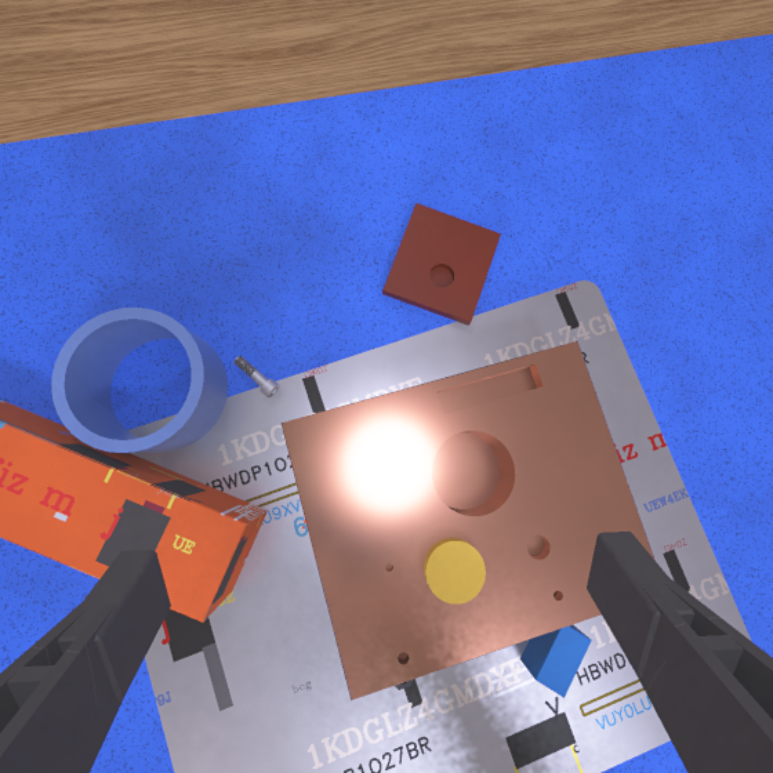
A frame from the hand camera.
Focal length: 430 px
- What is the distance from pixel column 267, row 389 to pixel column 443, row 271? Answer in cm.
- roughly 16.2 centimetres
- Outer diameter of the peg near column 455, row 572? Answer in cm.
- roughly 3.5 centimetres
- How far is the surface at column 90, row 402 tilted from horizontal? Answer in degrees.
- roughly 90 deg
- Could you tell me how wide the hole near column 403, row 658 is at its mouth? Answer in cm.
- roughly 0.7 centimetres
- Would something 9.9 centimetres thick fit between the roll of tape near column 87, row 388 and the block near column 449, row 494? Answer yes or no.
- no
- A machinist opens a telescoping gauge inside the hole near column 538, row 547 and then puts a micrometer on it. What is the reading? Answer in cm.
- roughly 1.5 centimetres
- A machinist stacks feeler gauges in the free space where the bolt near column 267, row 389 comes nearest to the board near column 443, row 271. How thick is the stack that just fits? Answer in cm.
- roughly 10.4 centimetres
